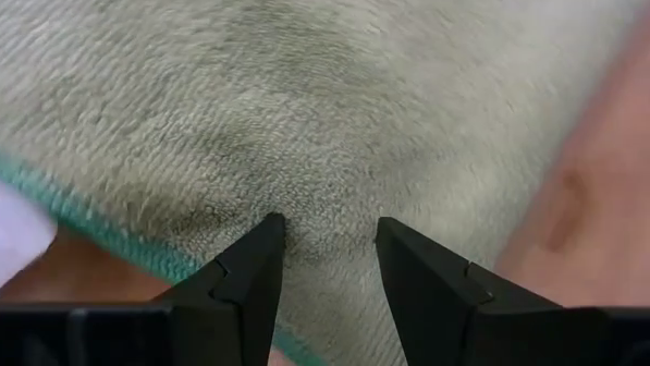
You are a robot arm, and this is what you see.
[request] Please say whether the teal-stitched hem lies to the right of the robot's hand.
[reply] no
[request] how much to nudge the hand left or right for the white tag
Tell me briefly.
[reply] Roughly 3.3 inches to the left for the white tag.
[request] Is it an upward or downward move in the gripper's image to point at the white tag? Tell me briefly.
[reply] Up from the camera's view.
